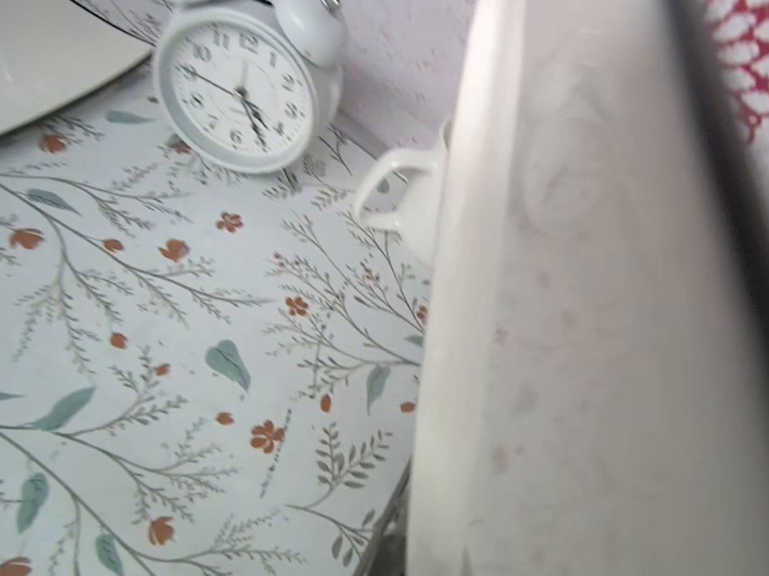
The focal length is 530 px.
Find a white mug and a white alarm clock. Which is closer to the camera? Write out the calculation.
White mug: pixel (414, 218), depth ~ 38.4 cm
White alarm clock: pixel (255, 36), depth ~ 32.3 cm
Depths: 32.3 < 38.4
Answer: white alarm clock
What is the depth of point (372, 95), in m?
0.50
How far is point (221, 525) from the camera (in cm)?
25.6
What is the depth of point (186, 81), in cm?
34.4
